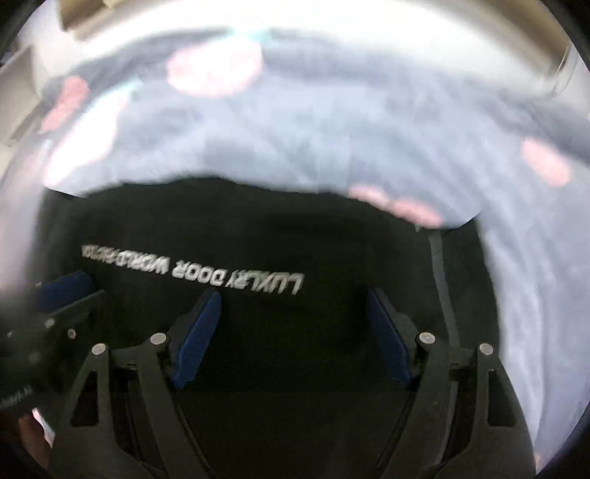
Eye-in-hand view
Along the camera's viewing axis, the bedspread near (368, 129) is 0.28 m out.
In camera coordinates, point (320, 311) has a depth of 0.12 m.
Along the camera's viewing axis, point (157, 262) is 0.12 m out.
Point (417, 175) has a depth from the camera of 0.25 m.
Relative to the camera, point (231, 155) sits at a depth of 0.26 m.
